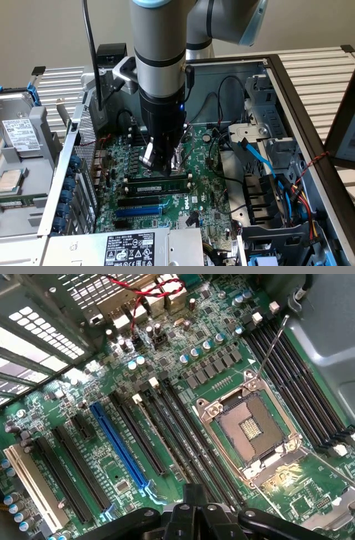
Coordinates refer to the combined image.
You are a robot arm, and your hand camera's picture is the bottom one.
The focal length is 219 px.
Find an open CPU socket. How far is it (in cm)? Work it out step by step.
Location: (249, 423)
Edges: (227, 393), (276, 468)
Apparent span = √((276 − 227)² + (468 − 393)²) = 90 px
Real span ≈ 8.5 cm
Distance = focal length × real span / apparent span = 219 × 8.5 / 90 = 20.7 cm
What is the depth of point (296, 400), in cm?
21.7
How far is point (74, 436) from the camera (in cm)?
20.9
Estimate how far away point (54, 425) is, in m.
0.208
